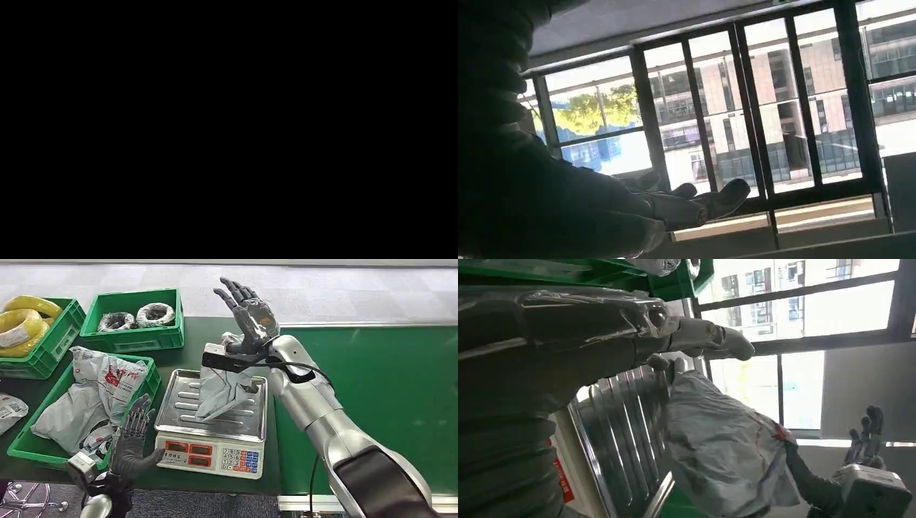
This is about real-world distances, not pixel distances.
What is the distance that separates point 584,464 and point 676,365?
0.408m

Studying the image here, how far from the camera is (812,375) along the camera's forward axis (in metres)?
2.035

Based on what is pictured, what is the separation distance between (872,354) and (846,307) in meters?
0.468

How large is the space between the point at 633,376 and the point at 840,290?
1.978 metres

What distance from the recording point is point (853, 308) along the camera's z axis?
68.22 inches

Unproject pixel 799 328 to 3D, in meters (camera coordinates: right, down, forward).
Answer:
(0.919, -0.518, 1.933)

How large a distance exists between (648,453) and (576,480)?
16.2cm

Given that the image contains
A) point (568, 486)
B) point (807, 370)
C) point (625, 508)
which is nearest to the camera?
point (568, 486)

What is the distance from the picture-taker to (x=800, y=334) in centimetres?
194.2

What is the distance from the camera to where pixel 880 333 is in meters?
1.672

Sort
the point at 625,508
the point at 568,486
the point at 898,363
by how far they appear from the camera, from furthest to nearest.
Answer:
the point at 898,363 > the point at 625,508 > the point at 568,486

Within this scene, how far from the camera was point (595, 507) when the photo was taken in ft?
0.877

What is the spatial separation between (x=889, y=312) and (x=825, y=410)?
0.817 meters

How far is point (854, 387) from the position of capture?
163.0cm

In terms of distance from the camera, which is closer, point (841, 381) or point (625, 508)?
point (625, 508)

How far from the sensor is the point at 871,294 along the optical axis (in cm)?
165.6

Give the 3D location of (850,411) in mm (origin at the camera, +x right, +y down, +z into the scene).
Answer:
(1187, 162, 1710)

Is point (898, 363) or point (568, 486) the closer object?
point (568, 486)

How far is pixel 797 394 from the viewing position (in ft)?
7.034

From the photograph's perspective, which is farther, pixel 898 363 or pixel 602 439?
pixel 898 363

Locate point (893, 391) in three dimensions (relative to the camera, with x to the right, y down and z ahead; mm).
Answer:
(1354, 7, 1526)

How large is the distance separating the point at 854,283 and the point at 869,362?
61.7 centimetres

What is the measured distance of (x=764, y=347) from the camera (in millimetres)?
2041
